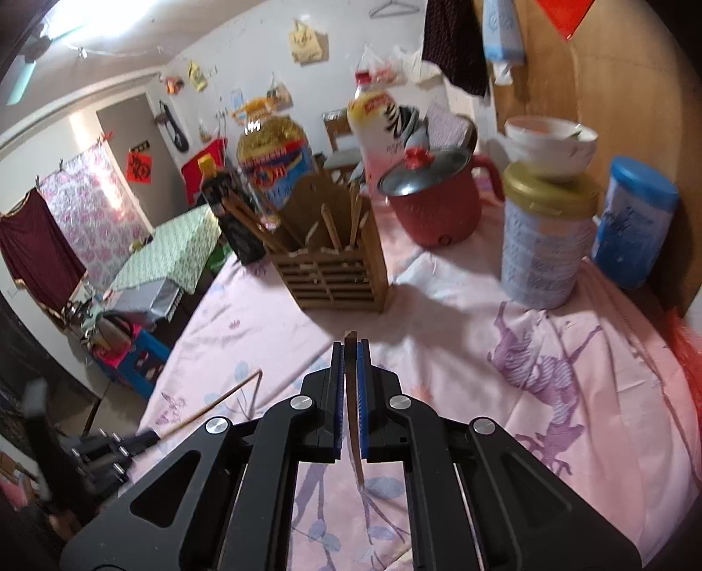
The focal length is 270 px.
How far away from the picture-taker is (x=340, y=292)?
0.384 m

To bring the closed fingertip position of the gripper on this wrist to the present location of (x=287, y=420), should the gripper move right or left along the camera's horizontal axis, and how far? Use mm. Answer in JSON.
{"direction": "left", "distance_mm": 20}

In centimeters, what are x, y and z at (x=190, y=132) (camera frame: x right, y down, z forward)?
(-182.8, -168.4, 231.8)

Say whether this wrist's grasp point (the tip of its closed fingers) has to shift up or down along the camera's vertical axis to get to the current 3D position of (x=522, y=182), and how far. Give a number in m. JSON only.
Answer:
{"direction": "up", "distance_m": 0.146}

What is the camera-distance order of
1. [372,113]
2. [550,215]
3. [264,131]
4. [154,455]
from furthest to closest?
1. [264,131]
2. [372,113]
3. [154,455]
4. [550,215]

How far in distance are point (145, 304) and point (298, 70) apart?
2271 millimetres

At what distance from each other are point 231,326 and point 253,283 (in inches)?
4.42

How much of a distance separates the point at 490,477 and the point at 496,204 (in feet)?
1.728

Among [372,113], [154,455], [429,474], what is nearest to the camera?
[429,474]

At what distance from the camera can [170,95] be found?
6.383 feet

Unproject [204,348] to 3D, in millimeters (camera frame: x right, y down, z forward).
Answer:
(-270, 123, 432)

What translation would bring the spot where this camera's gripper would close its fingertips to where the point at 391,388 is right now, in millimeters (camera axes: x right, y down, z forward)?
(13, 2, -39)

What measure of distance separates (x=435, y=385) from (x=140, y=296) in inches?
70.25

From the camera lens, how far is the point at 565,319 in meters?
0.275

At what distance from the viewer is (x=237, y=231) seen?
1.815 feet

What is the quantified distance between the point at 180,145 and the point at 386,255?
10.319 ft

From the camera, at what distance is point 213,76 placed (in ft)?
6.205

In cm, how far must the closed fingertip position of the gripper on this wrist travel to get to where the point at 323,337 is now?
26.7

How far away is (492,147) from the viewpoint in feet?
3.604

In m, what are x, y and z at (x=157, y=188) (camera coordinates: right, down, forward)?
(-2.131, -1.015, 2.274)

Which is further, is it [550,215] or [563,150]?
[550,215]

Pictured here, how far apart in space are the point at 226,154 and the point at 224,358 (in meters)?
2.821

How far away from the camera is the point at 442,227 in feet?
1.345

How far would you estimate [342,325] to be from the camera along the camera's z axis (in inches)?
15.59

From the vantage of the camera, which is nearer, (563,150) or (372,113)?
(563,150)

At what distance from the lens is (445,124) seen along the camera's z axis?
909 mm

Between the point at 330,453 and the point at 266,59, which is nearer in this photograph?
the point at 330,453
